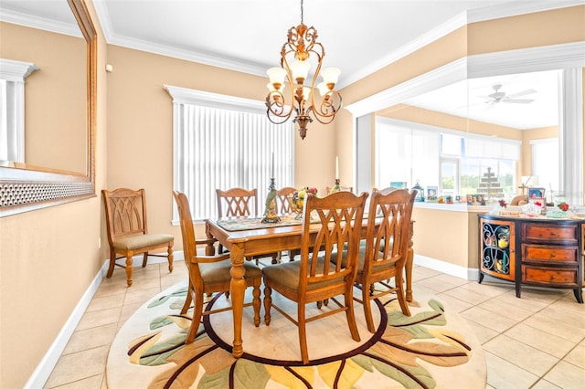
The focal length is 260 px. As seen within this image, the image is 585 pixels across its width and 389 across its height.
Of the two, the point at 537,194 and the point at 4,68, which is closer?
the point at 4,68

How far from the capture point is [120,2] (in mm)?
2822

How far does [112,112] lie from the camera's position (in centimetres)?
344

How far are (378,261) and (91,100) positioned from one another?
3018 mm

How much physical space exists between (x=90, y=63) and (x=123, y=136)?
1.11 meters

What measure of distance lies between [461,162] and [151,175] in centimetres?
415

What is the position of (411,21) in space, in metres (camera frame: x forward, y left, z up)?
(3.14, -1.43, 2.07)

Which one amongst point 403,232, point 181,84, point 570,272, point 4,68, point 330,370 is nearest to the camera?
point 4,68

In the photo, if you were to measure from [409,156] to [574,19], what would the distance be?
226 centimetres

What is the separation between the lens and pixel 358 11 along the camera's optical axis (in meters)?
2.95

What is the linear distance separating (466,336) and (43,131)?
306cm

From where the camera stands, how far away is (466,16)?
300 centimetres

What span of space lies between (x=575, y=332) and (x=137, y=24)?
525 centimetres

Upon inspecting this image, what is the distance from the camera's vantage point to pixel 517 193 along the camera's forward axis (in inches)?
123

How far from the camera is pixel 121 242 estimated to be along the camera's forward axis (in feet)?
9.65

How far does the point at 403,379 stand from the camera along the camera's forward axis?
1.51 meters

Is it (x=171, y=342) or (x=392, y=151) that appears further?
(x=392, y=151)

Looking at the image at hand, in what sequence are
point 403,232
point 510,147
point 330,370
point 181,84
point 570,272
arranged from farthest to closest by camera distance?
1. point 181,84
2. point 510,147
3. point 570,272
4. point 403,232
5. point 330,370

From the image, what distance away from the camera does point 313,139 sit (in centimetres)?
494

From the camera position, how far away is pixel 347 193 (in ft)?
5.54

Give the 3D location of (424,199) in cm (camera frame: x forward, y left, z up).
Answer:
(395, -198, -8)

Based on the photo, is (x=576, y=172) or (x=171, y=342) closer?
(x=171, y=342)

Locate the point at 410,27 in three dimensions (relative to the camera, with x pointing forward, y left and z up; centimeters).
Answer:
(327, -147, 207)
